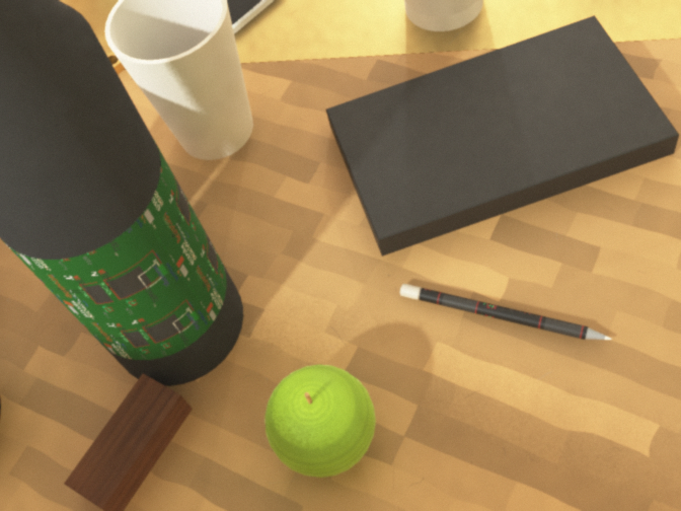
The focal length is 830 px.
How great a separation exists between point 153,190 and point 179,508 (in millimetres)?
193

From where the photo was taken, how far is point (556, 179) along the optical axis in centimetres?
52.8

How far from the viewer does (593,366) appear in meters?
0.480

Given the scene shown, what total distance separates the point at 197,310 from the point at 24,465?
15.2 cm

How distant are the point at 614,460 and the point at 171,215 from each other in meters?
0.269

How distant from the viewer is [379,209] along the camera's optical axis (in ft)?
1.753

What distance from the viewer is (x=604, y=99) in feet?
1.804

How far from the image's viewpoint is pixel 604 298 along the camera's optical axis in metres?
0.501

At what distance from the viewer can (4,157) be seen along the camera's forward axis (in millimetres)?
324

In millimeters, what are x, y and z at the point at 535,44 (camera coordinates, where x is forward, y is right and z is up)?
(584, 136, 148)

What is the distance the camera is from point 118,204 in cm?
37.6

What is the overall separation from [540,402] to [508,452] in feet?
0.116

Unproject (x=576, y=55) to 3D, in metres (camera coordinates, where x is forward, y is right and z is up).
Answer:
(0.573, 0.161, 0.137)

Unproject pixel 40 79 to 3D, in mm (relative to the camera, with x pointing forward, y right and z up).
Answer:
(318, -115, 67)

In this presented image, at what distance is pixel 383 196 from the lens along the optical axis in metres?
0.539

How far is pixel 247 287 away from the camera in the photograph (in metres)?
0.546

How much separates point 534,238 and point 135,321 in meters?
0.252

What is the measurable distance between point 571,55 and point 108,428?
0.388m
